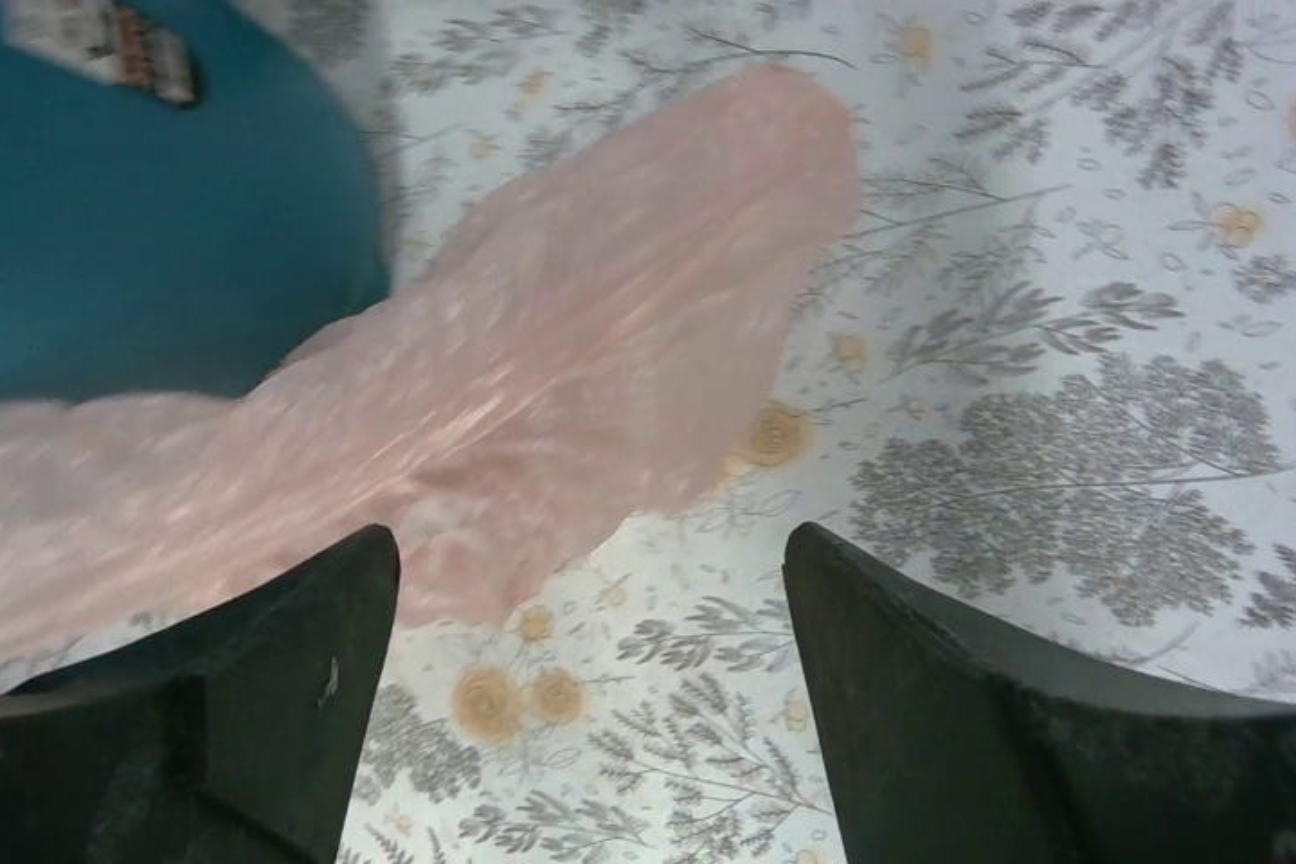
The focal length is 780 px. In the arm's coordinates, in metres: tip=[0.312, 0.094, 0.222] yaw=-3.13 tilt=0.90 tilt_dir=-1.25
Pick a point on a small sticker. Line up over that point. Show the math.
Small sticker: at (99, 44)
Where the gripper would land: (769, 464)
Offset right in the picture ≈ -0.175 m
Offset up in the picture ≈ 0.139 m
Picture right, in the arm's axes = (cos(yaw), sin(yaw)) = (cos(-3.13), sin(-3.13)) = (-1.000, -0.012)
Picture up, in the arm's axes = (-sin(yaw), cos(yaw)) = (0.012, -1.000)
Move = offset right × picture right + offset up × picture up = -0.175 × (-1.000, -0.012) + 0.139 × (0.012, -1.000) = (0.177, -0.137) m
Goal = tip + move = (0.312, 0.094) + (0.177, -0.137) = (0.489, -0.043) m
Distance to move = √(0.177² + (-0.137)²) = 0.224 m
Lined up to begin with (within 0.02 m)? 0.224 ≥ 0.02, so no
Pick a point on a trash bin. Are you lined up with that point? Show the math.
Trash bin: at (56, 234)
Where the gripper would land: (769, 464)
Offset right in the picture ≈ -0.185 m
Offset up in the picture ≈ 0.080 m
Picture right, in the arm's axes = (cos(yaw), sin(yaw)) = (cos(-3.13), sin(-3.13)) = (-1.000, -0.012)
Picture up, in the arm's axes = (-sin(yaw), cos(yaw)) = (0.012, -1.000)
Move = offset right × picture right + offset up × picture up = -0.185 × (-1.000, -0.012) + 0.080 × (0.012, -1.000) = (0.186, -0.078) m
Goal = tip + move = (0.312, 0.094) + (0.186, -0.078) = (0.498, 0.016) m
Distance to move = √(0.186² + (-0.078)²) = 0.202 m
Lined up (within 0.02 m)? 0.202 ≥ 0.02, so no
